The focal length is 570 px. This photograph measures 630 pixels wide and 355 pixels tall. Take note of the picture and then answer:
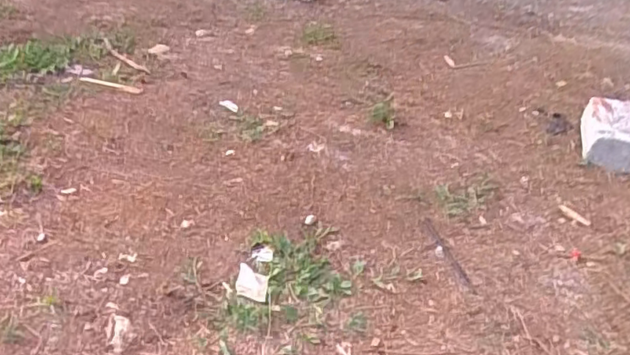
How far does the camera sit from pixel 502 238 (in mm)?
971

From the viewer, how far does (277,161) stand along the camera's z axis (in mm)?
1083

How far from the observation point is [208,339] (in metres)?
0.73

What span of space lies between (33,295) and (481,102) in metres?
1.06

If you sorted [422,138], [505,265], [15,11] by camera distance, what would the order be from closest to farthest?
[505,265]
[422,138]
[15,11]

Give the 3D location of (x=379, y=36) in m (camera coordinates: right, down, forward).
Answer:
(0.189, -0.417, 1.711)

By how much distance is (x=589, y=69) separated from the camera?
1.51m

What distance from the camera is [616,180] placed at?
1.15 metres

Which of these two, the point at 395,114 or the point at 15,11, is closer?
the point at 395,114

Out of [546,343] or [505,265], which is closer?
[546,343]

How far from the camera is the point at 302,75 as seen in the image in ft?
4.87

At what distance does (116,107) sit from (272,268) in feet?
2.06

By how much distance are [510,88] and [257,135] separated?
685mm

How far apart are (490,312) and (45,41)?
1316mm

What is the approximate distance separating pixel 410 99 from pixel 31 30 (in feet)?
3.42

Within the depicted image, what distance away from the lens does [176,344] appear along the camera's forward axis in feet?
2.37

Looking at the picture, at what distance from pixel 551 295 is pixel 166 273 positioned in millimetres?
563

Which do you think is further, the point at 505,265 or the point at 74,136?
the point at 74,136

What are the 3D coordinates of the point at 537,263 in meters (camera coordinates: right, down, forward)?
(0.350, 0.136, 0.921)

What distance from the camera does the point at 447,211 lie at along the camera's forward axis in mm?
1014

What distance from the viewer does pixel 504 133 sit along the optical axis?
1.27 metres

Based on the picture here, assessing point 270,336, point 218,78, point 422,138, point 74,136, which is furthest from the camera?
point 218,78

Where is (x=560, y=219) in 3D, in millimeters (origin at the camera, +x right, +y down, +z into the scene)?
(434, 75, 1038)
